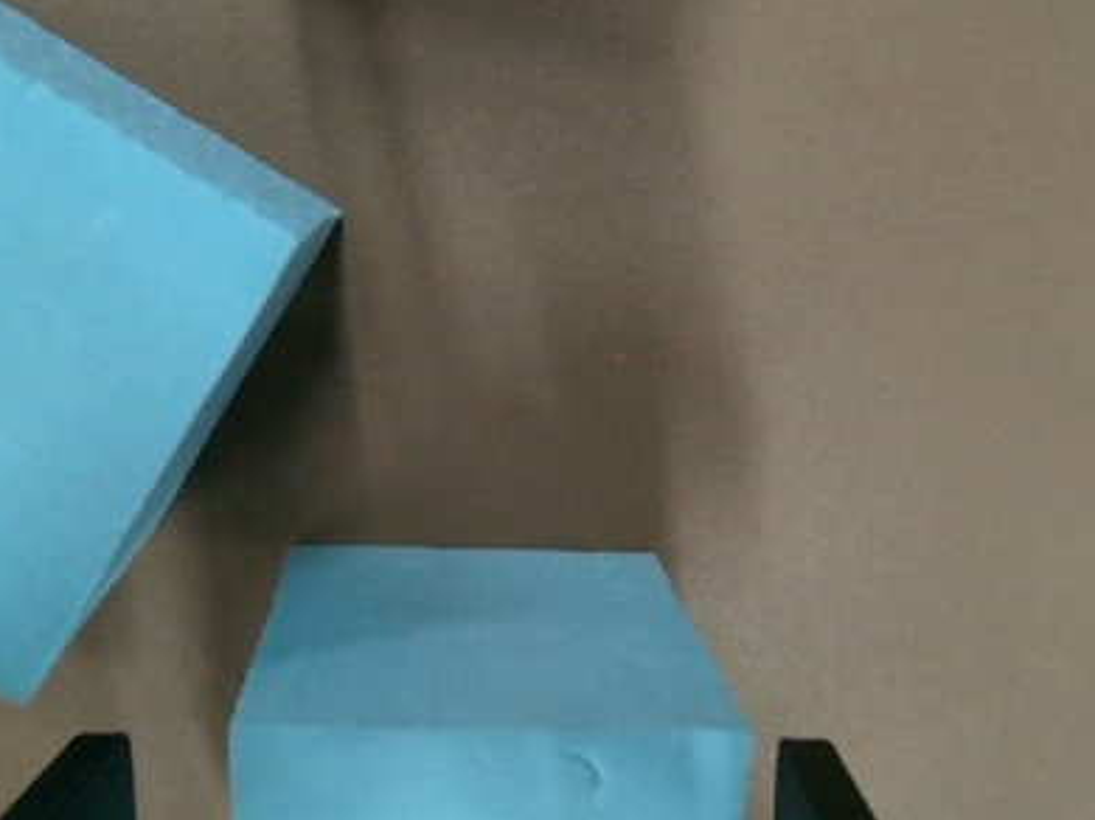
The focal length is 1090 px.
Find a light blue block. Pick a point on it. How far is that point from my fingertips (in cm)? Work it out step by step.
Where the fingertips would meet: at (454, 799), depth ~ 16.4 cm
Light blue block: at (492, 742), depth ~ 12.3 cm
Ahead = object depth - fingertip depth = 12.3 - 16.4 = -4.1 cm
Right of the fingertips ~ 0.7 cm
Down from the fingertips ~ -2.2 cm
Total distance = sqrt(ahead**2 + right**2 + down**2) = sqrt((-4.1)**2 + 0.7**2 + (-2.2)**2) = 4.7 cm
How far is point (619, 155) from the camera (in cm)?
17.1
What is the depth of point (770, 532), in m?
0.186
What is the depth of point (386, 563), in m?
0.173
